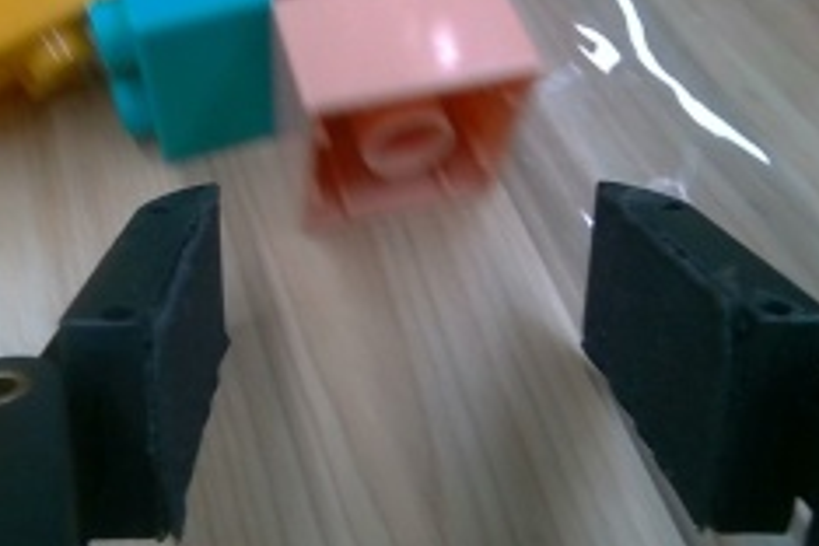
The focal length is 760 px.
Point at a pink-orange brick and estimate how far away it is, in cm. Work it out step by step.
Pixel: (407, 47)
Opposite edges: (304, 105), (539, 65)
Size in the image = sqrt((539 - 304)^2 + (105 - 65)^2) = 238 px
Actual size ≈ 3.0 cm
Distance from the camera = focal length * actual size / size in the image = 760 * 3.0 / 238 = 9.6 cm
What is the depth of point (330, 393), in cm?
10.6
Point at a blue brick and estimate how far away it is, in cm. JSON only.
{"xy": [180, 26], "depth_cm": 9.8}
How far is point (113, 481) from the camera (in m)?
0.07
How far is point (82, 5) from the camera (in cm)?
10.3
